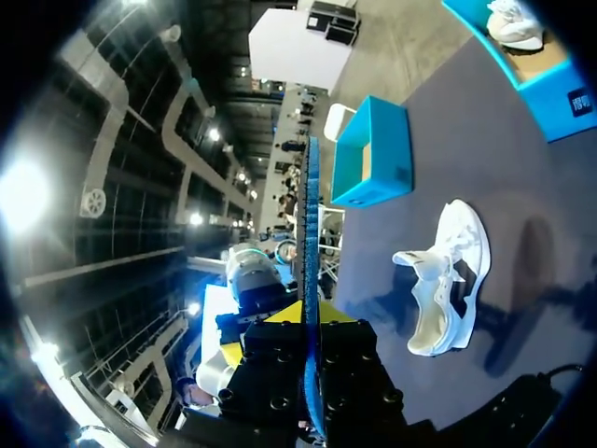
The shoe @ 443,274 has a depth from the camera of twenty-five centimetres.
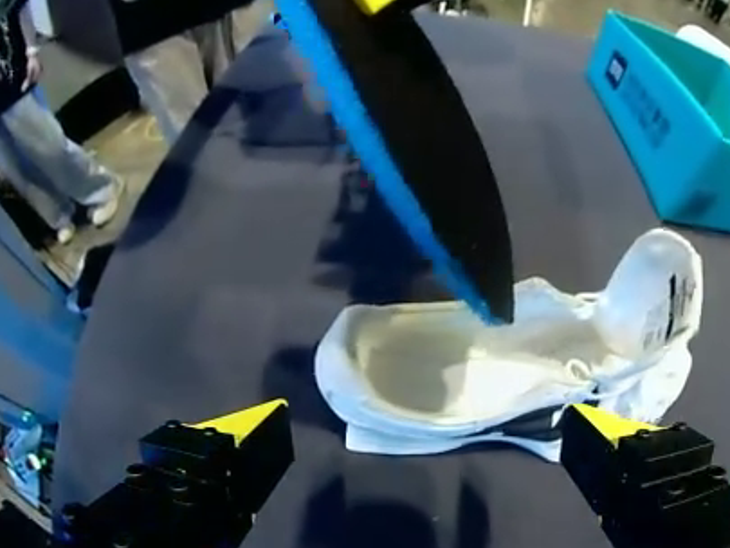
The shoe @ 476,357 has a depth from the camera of twenty-five centimetres.
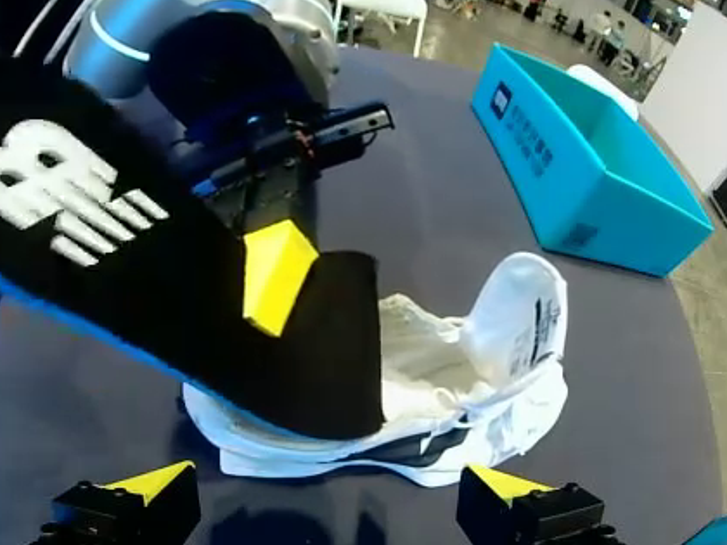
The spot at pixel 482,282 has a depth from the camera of thirty-seven centimetres.
